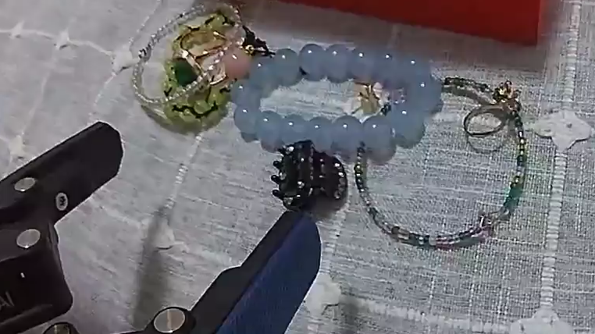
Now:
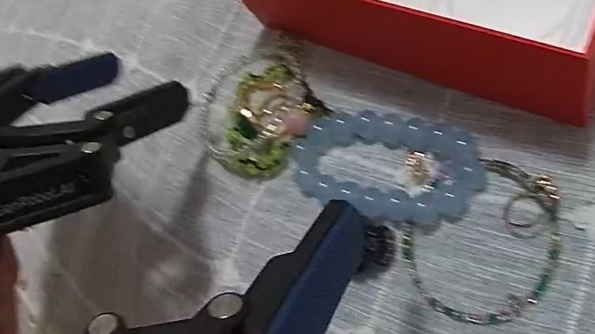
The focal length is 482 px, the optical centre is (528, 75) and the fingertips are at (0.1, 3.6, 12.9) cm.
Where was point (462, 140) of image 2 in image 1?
[414, 61]
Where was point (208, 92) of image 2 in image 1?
[143, 50]
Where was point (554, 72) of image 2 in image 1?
out of view
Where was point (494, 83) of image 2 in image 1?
out of view
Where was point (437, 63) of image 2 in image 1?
out of view
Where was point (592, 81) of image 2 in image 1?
out of view
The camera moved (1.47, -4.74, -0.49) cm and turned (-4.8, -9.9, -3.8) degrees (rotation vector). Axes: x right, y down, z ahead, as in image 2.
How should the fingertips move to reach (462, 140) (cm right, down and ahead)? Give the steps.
In image 1: (414, 61)
Lens distortion: small
With the camera's turn undone = (414, 61) rotated by (4.8, 9.9, 3.8) degrees = (501, 17)
Shift in y = 17 - 140 = -123 px
Pixels from centre = 17 - 75 = -58 px
Depth = (focal length · move down - pixels from centre · move ahead) / shift = (482 · (-4.74) - (-58) · (-0.49)) / (-123) = (-2284.68 - 28.42) / (-123) = -2313.1 / (-123) = 18.8 cm
Right of the camera = (x - centre x) · depth / focal length = (462 - 528) · 18.8 / 482 = -2.6 cm
Down from the camera = (y - centre y) · depth / focal length = (140 - 75) · 18.8 / 482 = 2.5 cm
Offset = (right, down, depth) - fingertips = (-2.6, 2.5, 18.8) - (0.1, 3.6, 12.9) = (-2.7, -1.1, 5.9) cm
Would the fingertips close on that exact spot? no
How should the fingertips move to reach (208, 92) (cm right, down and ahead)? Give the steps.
In image 1: (143, 50)
Lens distortion: too large to triangulate
Depth ≈ 21.1 cm
Right of the camera ≈ -16.7 cm
Down from the camera ≈ 0.9 cm
Offset = (right, down, depth) - fingertips = (-16.7, 0.9, 21.1) - (0.1, 3.6, 12.9) = (-16.8, -2.7, 8.2) cm
Would the fingertips close on that exact spot? no
